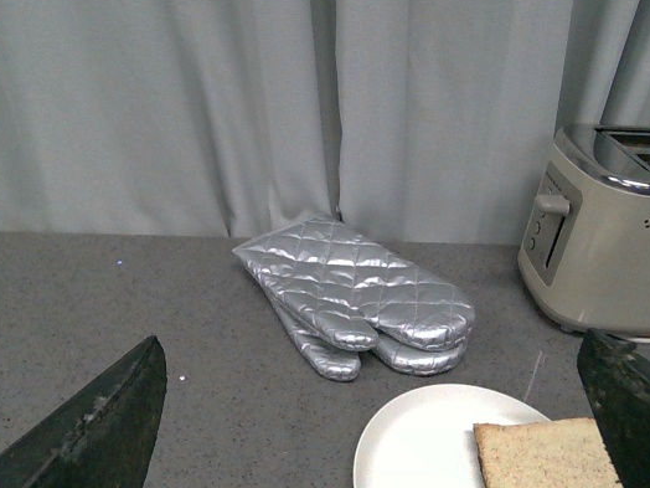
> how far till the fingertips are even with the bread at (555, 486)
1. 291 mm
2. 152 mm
2
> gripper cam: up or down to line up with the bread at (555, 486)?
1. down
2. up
1
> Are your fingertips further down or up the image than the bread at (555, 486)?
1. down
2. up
2
